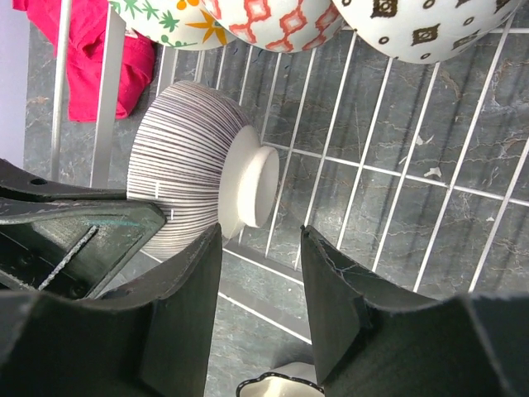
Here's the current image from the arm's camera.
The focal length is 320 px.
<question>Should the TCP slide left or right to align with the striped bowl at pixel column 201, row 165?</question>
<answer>left</answer>
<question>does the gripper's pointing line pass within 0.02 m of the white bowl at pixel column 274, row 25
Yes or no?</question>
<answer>no</answer>
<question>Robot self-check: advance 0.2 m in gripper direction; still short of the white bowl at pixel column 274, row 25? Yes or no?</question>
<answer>no</answer>
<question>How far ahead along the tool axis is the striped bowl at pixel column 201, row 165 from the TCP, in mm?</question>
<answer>33 mm</answer>
